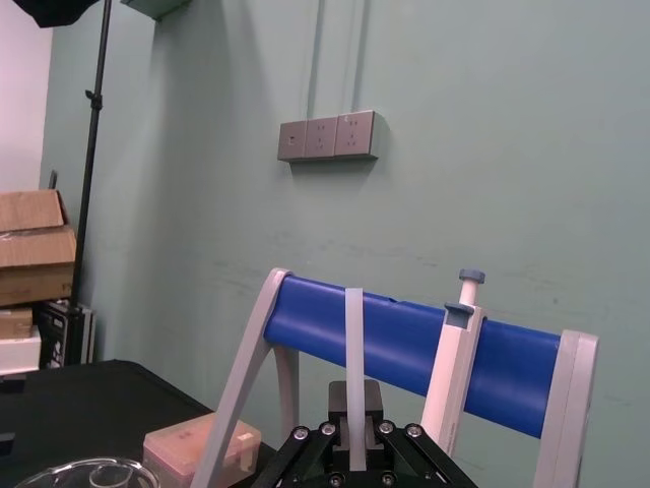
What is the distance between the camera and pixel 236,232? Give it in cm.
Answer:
110.5 cm
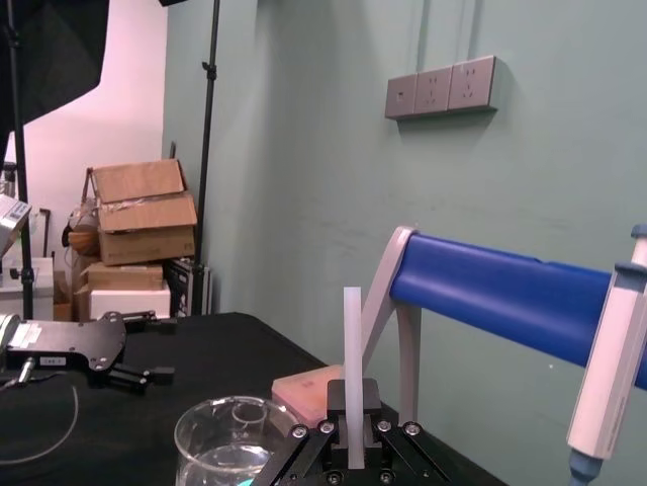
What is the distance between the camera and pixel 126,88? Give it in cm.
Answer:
243.4 cm
